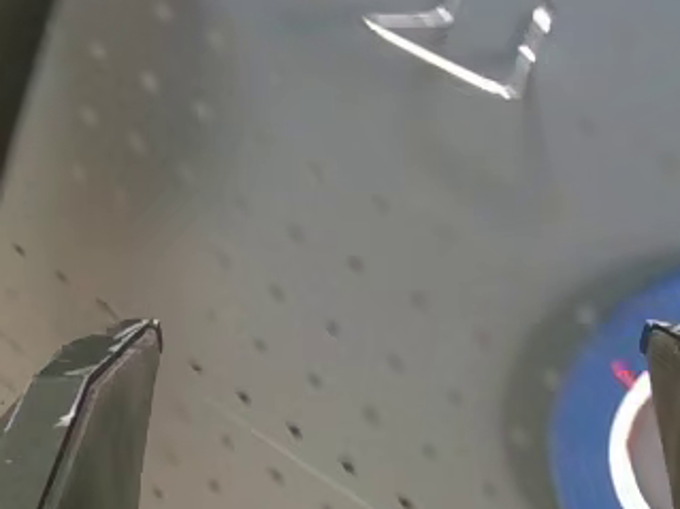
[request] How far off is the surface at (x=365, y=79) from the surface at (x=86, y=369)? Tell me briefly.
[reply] 17.6 cm or so.
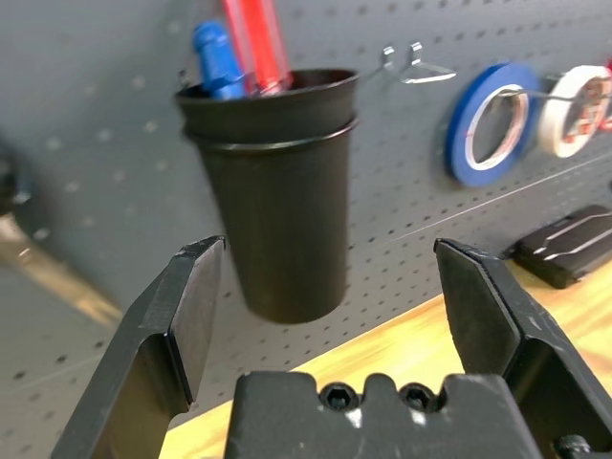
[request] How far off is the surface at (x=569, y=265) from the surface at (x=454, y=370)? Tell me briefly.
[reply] 22.3 cm or so.
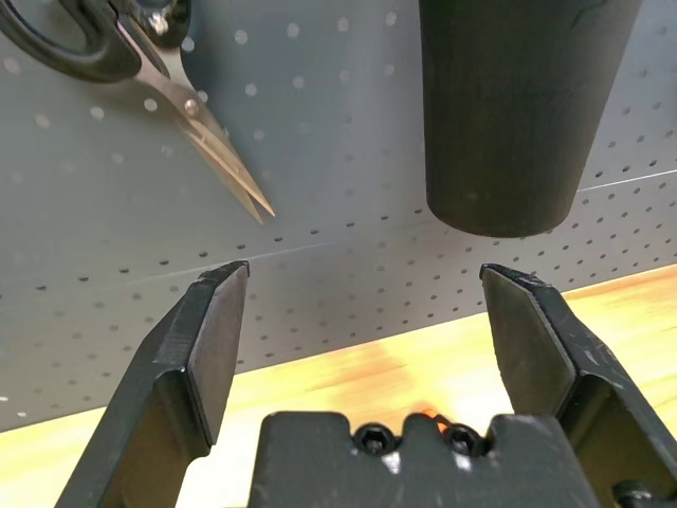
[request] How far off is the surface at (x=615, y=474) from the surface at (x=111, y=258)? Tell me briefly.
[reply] 25.5 cm or so.
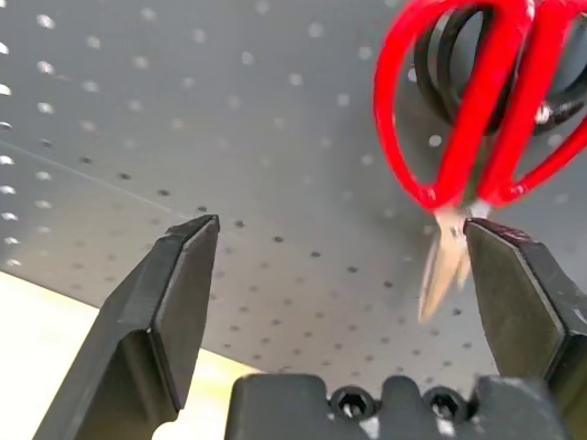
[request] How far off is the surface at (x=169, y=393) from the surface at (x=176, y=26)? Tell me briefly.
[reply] 16.4 cm or so.
